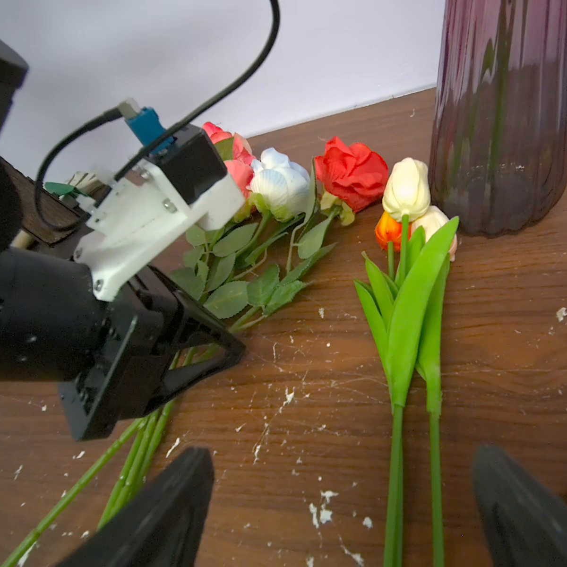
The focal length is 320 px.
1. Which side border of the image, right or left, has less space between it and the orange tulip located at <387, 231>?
right
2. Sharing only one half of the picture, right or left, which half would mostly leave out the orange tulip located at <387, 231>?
left
